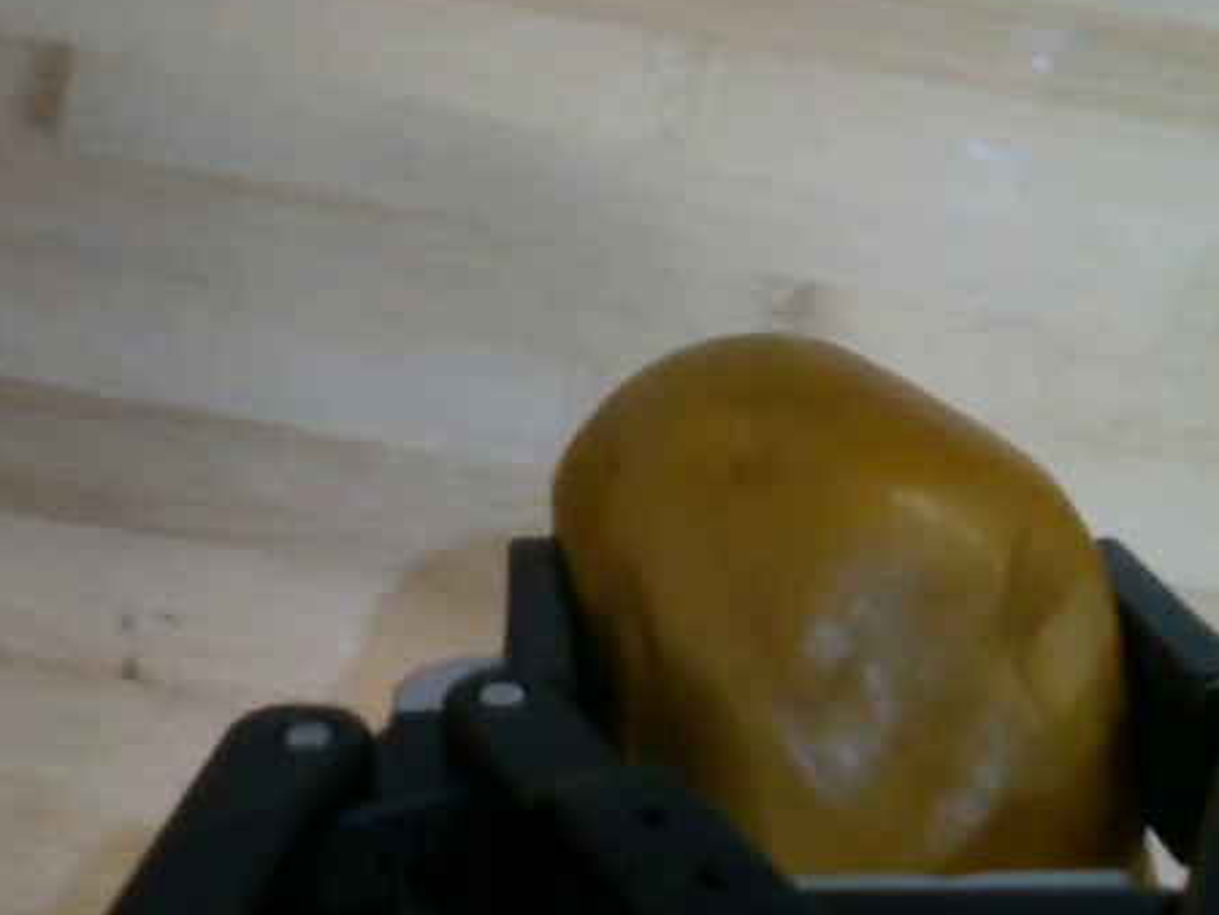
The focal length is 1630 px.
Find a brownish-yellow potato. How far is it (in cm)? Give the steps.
Position in the image: (851, 618)
Edges: (597, 636), (1106, 583)
Size in pixels = √((1106 − 597)² + (636 − 583)²) = 512 px
Actual size ≈ 4.9 cm
Distance from the camera = focal length × actual size / size in pixels = 1630 × 4.9 / 512 = 15.6 cm
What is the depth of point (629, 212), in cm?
32.0
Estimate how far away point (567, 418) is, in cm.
30.4
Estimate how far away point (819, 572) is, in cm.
14.9
